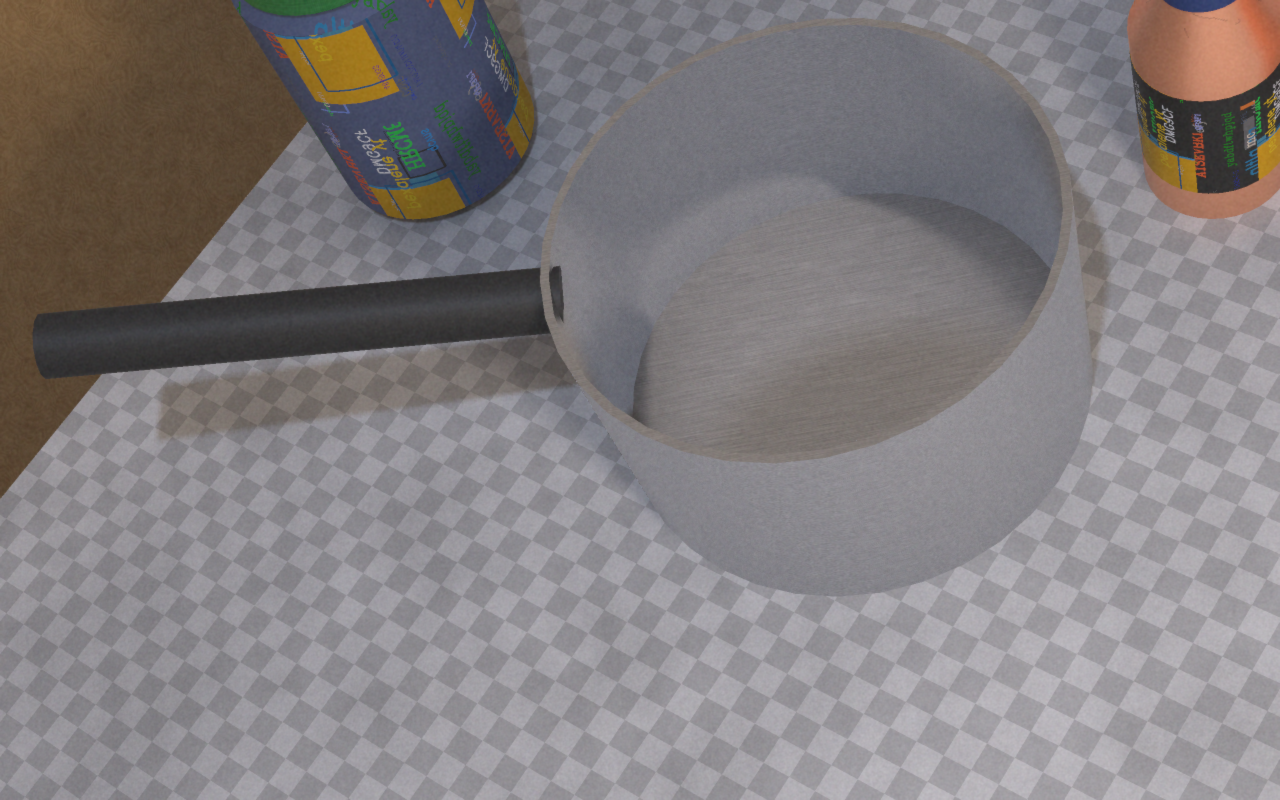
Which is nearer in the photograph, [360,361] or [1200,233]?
[1200,233]

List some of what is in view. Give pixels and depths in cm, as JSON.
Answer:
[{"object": "pot", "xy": [764, 305], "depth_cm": 76.7}]

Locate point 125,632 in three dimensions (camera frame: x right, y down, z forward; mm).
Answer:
(-187, 85, 774)

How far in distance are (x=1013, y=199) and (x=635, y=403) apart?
15.1 cm

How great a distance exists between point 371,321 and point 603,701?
5.81 inches

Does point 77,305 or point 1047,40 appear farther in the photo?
point 77,305

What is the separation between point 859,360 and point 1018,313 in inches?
2.25

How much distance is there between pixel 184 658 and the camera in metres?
0.761

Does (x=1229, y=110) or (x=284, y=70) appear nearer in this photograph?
(x=1229, y=110)

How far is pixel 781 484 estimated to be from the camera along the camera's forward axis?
636 mm

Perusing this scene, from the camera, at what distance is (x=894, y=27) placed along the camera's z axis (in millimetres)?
699

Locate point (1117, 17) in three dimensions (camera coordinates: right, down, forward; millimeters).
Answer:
(179, -143, 797)

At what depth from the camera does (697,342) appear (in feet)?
2.516

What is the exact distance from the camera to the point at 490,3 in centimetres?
89.0

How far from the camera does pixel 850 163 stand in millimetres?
767

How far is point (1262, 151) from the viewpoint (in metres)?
0.714

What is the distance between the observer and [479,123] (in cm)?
80.2

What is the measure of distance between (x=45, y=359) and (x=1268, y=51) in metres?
0.405
